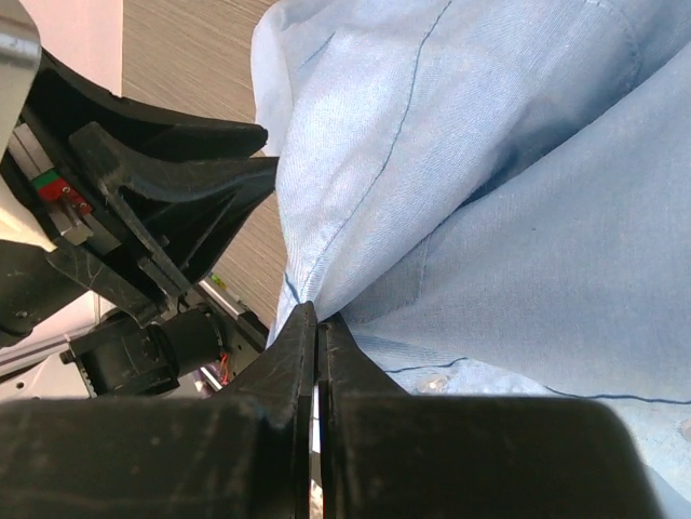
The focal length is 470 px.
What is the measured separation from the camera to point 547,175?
5.99 inches

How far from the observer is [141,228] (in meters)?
0.16

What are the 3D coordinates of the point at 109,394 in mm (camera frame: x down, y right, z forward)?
(117, -205, 396)

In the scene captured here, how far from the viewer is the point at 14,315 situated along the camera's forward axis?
16.0 centimetres

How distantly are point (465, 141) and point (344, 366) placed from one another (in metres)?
0.08

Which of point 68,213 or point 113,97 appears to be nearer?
point 68,213

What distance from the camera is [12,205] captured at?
0.13 meters

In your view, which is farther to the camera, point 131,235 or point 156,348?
point 156,348

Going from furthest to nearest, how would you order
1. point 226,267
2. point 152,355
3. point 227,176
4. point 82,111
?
point 226,267 > point 152,355 > point 227,176 > point 82,111

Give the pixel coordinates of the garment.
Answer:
(537, 216)

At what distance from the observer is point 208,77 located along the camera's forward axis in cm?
41.5

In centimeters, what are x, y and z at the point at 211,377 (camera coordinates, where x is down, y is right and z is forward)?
(13.7, -15.6, 53.4)

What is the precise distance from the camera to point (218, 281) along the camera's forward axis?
1.616 feet

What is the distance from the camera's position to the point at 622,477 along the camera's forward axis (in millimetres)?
31

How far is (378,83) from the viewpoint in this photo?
14.9cm

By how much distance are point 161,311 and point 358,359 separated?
5.28 inches

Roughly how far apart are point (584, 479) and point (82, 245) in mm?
153
